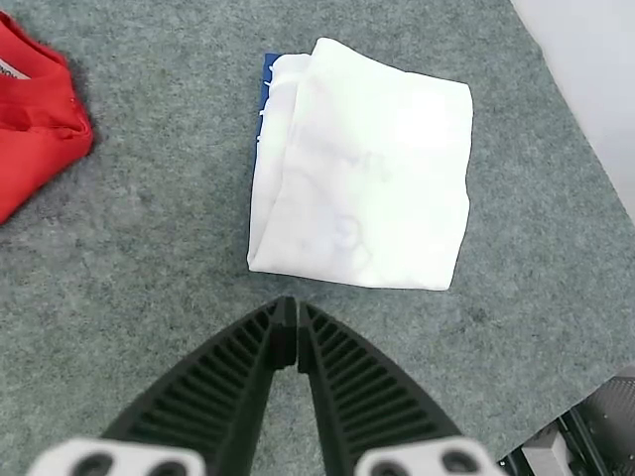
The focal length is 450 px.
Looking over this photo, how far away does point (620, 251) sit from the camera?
15.67 inches

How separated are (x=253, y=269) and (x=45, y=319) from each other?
0.14 m

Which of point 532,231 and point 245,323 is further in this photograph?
point 532,231

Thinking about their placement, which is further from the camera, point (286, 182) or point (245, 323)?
point (286, 182)

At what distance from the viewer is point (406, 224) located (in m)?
0.30

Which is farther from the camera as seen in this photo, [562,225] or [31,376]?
[562,225]

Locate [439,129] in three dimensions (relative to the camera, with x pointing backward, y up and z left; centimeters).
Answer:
(-31.8, 7.8, -8.0)

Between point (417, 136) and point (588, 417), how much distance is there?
42.08 inches

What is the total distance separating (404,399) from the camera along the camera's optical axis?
9.3 cm

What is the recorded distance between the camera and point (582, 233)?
0.39 metres

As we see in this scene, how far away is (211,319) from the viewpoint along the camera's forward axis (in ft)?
1.02

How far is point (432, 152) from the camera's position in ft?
1.03

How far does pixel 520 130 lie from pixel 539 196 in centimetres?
6.3

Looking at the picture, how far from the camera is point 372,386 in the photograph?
0.320 feet

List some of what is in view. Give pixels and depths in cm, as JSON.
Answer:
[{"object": "folded white shirt", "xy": [366, 169], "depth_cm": 30.2}, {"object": "blue shirt", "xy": [266, 74], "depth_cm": 34.7}]

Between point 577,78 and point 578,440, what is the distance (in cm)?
98.1

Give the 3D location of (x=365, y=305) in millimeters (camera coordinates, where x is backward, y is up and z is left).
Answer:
(-338, -51, -30)

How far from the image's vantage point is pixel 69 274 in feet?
0.98
